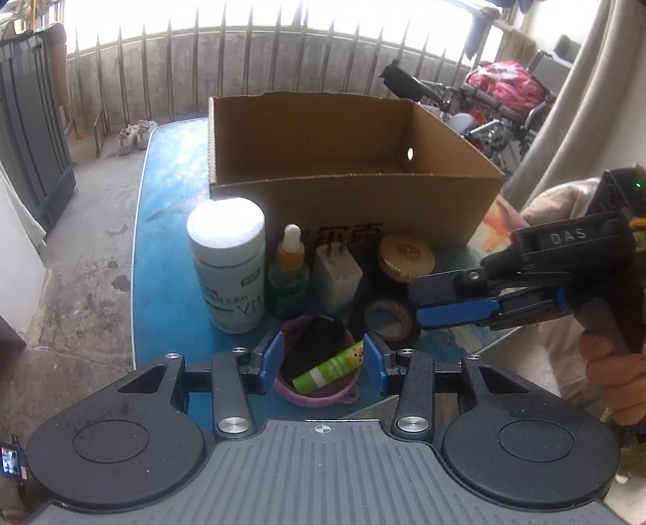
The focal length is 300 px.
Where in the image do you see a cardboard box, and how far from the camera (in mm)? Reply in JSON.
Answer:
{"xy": [347, 161], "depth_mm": 402}

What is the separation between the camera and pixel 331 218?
0.703ft

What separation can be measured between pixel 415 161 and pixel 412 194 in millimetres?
194

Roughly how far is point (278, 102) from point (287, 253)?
23.6 cm

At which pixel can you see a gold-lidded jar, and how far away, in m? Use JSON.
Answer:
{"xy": [405, 256], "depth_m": 0.217}

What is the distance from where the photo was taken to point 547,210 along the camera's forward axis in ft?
1.406

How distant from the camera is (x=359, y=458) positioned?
0.052m

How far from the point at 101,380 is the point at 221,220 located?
0.641 metres

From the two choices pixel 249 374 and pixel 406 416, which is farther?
pixel 249 374

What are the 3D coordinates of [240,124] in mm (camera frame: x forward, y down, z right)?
(329, -169, -100)

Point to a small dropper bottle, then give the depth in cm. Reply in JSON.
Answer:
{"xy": [288, 274], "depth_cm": 19.1}

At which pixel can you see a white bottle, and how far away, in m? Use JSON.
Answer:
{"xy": [228, 266], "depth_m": 0.156}

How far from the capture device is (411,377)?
0.083 meters

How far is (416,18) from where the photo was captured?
3.945 feet

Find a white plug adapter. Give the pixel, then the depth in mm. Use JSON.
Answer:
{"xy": [337, 274], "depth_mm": 205}

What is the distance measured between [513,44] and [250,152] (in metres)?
1.958

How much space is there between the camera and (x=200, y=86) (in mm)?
1340

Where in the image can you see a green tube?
(329, 367)

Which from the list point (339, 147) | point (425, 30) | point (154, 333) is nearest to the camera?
point (154, 333)

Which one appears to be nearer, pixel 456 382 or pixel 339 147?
pixel 456 382

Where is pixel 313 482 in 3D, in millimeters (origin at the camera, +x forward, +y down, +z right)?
(45, 40, -2)

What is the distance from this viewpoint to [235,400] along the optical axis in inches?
2.82

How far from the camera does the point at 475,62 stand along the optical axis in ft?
4.552
